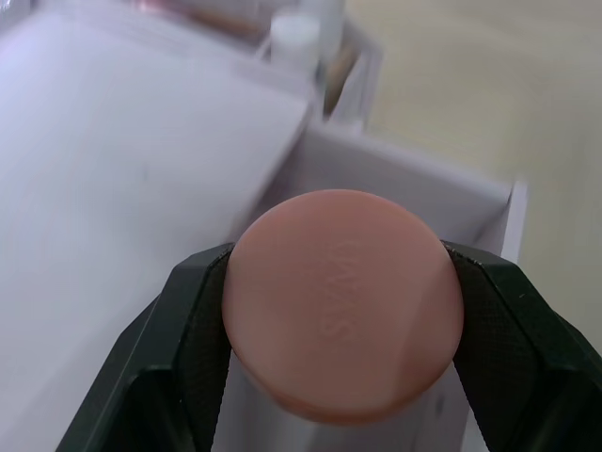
distance point <233, 337> and point <192, 419>
[centimeters]
~1.7 cm.
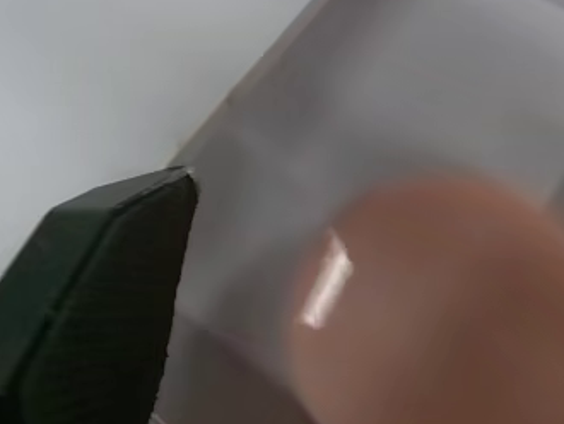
distance point <123, 41> and point <342, 122>
[centimeters]
~5.7 cm.
